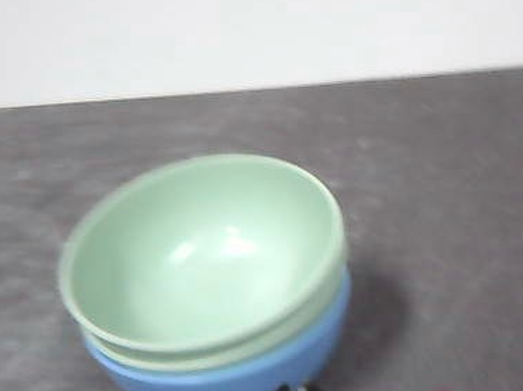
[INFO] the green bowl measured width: 131 mm.
